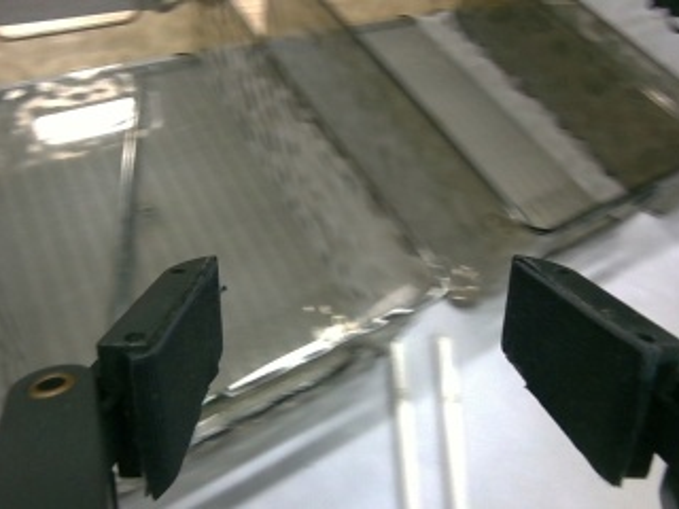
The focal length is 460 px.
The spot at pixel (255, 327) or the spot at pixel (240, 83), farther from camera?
The spot at pixel (240, 83) is the more distant one.
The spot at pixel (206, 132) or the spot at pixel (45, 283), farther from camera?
The spot at pixel (206, 132) is the more distant one.
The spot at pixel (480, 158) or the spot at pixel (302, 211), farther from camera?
The spot at pixel (480, 158) is the more distant one.
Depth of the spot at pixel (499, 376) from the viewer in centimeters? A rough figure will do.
I'd estimate 24 centimetres.
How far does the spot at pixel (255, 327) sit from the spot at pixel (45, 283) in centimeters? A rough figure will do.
My estimate is 10 centimetres.
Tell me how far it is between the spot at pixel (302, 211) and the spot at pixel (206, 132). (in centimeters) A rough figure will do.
It comes to 9 centimetres.
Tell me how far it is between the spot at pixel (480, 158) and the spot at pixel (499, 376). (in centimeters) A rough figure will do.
About 16 centimetres.
